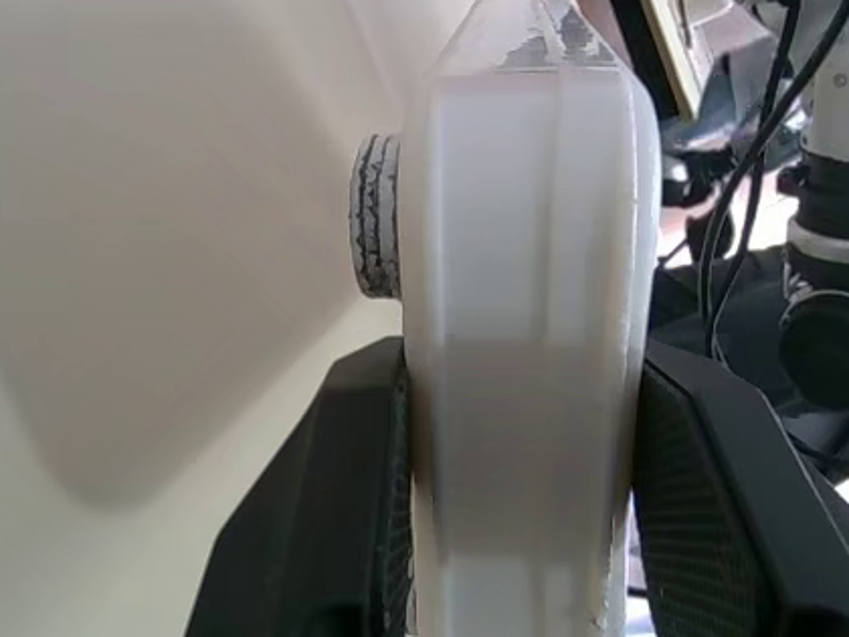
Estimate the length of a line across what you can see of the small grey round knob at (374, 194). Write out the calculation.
Real size ≈ 2.0 cm
Endpoints: (374, 136), (374, 296)
Apparent size = 296 − 136 = 160 px
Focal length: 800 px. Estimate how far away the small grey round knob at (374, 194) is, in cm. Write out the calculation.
Depth = focal length × real size / apparent size = 800 × 2.0 / 160 = 10.0 cm
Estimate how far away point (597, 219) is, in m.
0.079
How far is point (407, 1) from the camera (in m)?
0.277
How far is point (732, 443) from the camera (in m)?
0.071
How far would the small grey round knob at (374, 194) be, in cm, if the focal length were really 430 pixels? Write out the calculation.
Depth = focal length × real size / apparent size = 430 × 2.0 / 160 = 5.4 cm
